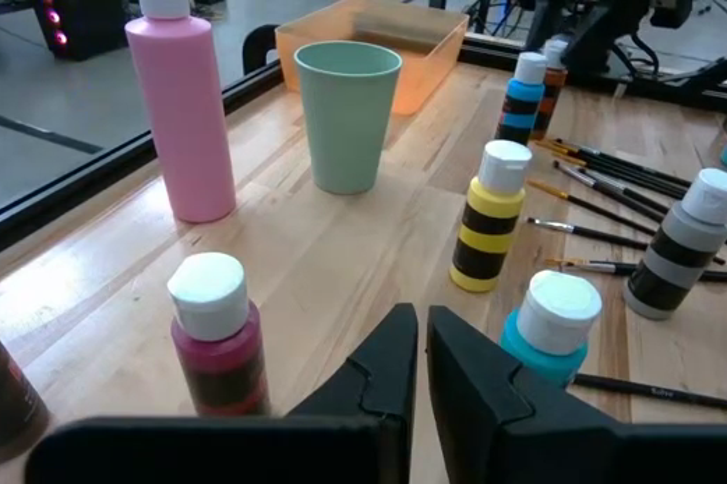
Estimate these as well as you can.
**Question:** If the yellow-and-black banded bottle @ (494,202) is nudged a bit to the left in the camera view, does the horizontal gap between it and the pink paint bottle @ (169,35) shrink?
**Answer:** yes

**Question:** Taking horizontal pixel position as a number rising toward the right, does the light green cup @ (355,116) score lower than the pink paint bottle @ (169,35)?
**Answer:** no

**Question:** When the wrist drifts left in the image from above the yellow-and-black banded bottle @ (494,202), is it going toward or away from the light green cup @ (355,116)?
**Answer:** toward

